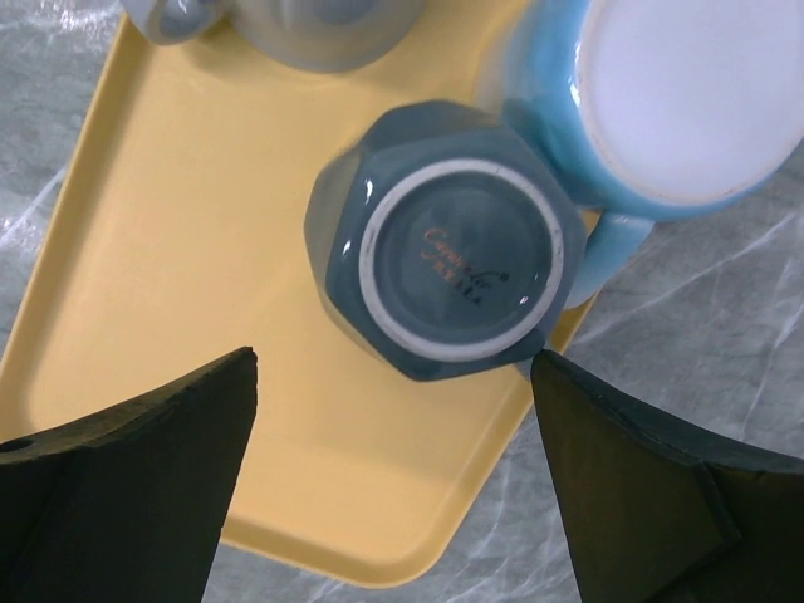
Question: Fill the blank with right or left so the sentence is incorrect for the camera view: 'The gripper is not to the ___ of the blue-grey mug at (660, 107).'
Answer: left

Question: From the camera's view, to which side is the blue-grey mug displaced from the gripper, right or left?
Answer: right

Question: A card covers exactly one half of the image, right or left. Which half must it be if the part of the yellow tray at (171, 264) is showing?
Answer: right

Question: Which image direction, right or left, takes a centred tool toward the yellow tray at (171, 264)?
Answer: left

